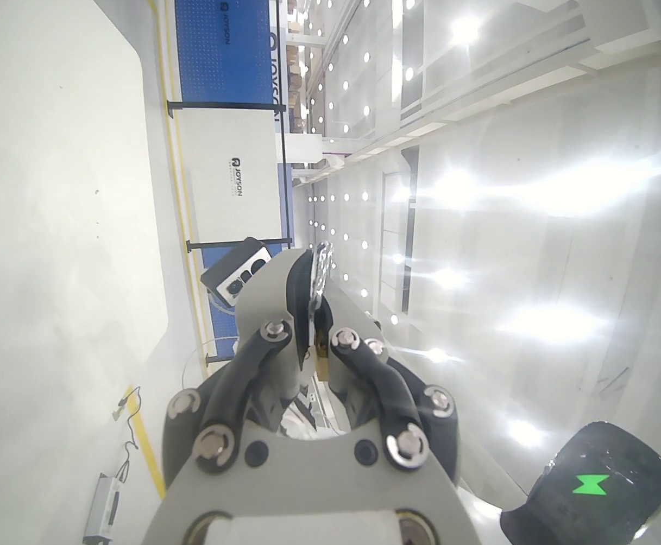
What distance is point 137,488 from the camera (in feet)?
4.461

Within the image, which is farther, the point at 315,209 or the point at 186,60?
the point at 315,209

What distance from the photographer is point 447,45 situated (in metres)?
4.250

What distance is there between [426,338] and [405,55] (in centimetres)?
600.5

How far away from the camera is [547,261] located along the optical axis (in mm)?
3354

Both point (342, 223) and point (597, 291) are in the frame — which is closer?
point (597, 291)

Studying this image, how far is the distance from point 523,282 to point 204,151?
441.6 centimetres

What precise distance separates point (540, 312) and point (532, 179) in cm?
177.7

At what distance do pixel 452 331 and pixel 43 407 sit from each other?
5.468 metres

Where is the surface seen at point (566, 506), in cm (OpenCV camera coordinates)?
(38.6, 38.1, 38.0)

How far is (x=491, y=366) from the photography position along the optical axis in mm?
4244

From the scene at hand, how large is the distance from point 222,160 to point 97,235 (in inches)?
109.65

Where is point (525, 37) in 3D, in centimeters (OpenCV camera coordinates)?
(251.4, -302.0, 311.2)

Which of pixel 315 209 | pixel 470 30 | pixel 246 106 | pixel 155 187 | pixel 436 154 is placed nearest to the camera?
pixel 155 187

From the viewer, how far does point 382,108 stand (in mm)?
6342

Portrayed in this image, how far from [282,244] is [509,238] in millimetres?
3251

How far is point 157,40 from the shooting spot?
2.219 meters

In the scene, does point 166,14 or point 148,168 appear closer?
point 148,168

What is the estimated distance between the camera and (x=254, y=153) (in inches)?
109.44

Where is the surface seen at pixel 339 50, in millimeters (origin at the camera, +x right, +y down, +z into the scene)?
(266, -6297, 7172)

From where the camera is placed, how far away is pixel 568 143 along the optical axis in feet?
9.747

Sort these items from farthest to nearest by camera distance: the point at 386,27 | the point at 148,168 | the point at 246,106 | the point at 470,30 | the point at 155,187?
the point at 386,27 > the point at 470,30 > the point at 246,106 > the point at 155,187 > the point at 148,168

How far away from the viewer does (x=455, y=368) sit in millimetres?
4917
